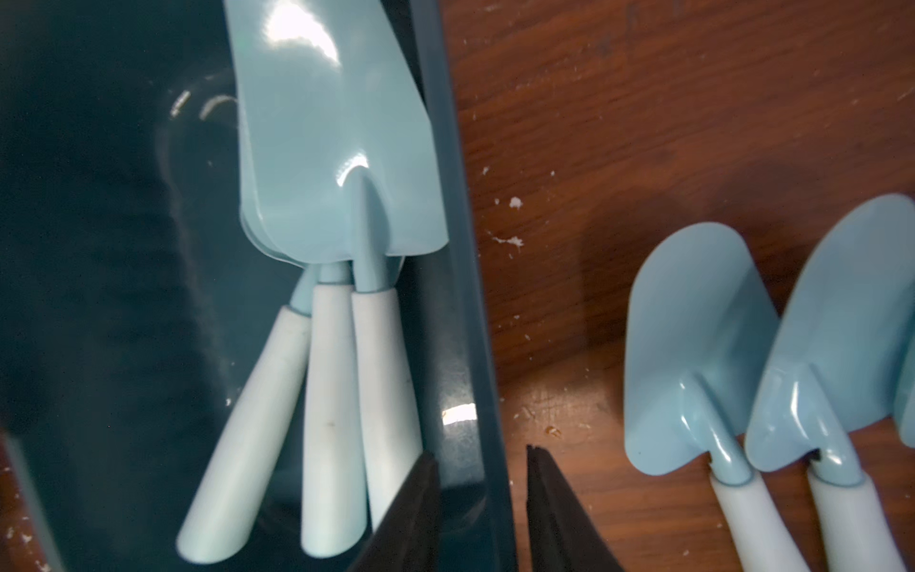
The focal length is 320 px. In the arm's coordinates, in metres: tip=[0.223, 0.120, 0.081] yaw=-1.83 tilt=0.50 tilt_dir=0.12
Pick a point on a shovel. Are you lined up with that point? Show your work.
Shovel: pixel (703, 320)
Spot straight below the gripper: (497, 401)
Gap right in the picture ≈ 0.084 m
Gap up in the picture ≈ 0.040 m
Picture right, in the arm's axes = (cos(yaw), sin(yaw)) = (cos(-1.83), sin(-1.83)) = (-0.256, -0.967)
Picture up, in the arm's axes = (-sin(yaw), cos(yaw)) = (0.967, -0.256)
Move = gap right × picture right + gap up × picture up = 0.084 × (-0.256, -0.967) + 0.040 × (0.967, -0.256) = (0.017, -0.091) m
Target = tip + move = (0.223, 0.120) + (0.017, -0.091) = (0.240, 0.029) m
Length of the move = √(0.017² + (-0.091)²) = 0.093 m
Lined up (within 0.02 m)? 0.093 ≥ 0.02, so no
